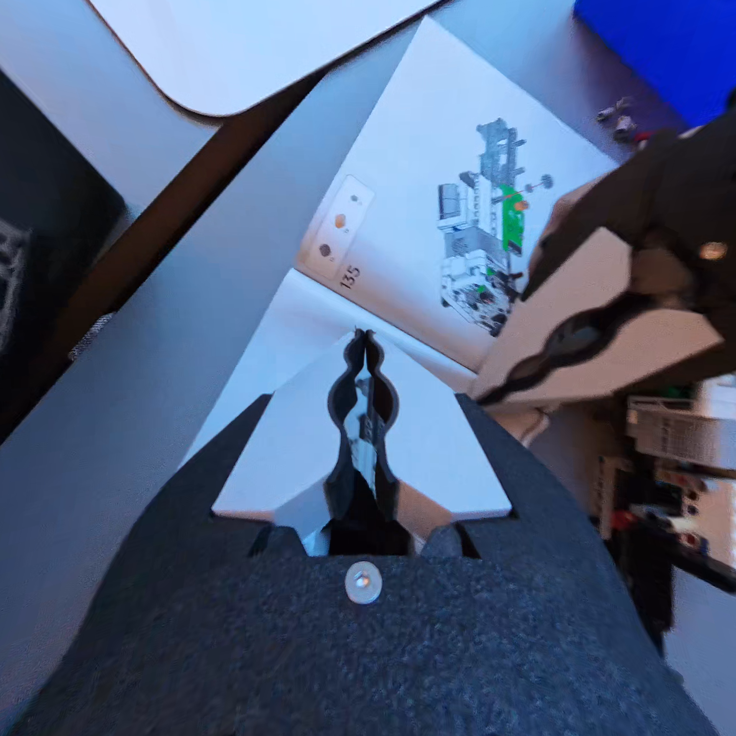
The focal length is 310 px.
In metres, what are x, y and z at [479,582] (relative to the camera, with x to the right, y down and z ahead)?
(0.018, 0.035, 0.050)

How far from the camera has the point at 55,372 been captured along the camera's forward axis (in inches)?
5.67

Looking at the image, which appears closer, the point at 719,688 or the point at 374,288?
the point at 374,288

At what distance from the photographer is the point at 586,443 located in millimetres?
210

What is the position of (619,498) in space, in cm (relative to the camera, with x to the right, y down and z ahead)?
(16.6, 8.6, 20.3)

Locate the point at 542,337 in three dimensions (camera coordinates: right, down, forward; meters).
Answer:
(0.082, -0.014, 0.145)

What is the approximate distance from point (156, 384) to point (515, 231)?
8.78 inches

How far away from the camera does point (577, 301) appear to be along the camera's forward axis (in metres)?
0.135

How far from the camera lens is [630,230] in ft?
0.395

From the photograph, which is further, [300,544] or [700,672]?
[700,672]

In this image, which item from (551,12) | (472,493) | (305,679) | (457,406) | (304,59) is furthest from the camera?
(551,12)

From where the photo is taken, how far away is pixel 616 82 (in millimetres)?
226

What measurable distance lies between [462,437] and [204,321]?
139 millimetres

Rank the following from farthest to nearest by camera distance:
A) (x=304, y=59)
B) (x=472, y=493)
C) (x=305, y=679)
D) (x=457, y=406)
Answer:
(x=304, y=59) > (x=457, y=406) > (x=472, y=493) > (x=305, y=679)

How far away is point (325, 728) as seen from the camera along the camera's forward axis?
0.037 metres

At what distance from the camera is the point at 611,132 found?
0.224 m

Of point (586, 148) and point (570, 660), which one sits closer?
point (570, 660)

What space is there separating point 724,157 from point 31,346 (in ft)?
0.898

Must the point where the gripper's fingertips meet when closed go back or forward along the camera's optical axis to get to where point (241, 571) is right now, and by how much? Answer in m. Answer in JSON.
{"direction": "back", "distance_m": 0.102}

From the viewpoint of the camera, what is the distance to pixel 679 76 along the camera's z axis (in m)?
0.220

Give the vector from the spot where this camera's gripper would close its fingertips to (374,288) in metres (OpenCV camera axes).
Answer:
(0.004, -0.028, 0.014)

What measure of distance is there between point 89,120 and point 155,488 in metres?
0.179

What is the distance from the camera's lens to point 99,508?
144 mm

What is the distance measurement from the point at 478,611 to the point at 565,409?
0.198 metres

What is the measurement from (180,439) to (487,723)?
0.156m

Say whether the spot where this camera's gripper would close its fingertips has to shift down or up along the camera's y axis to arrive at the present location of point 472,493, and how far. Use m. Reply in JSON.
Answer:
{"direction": "down", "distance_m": 0.042}

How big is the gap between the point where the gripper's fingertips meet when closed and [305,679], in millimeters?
125
